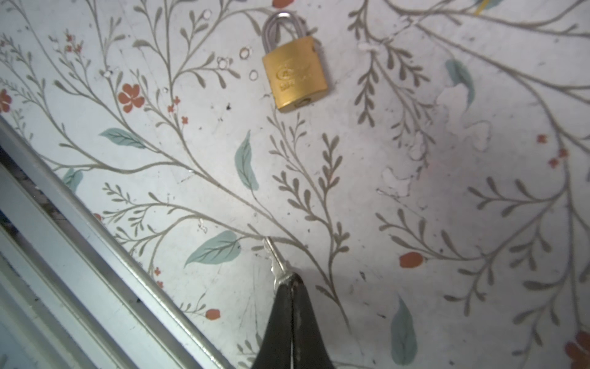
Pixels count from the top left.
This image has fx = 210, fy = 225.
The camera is 10.2 centimetres above the tabletop.
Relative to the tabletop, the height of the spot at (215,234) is 0.0 centimetres.
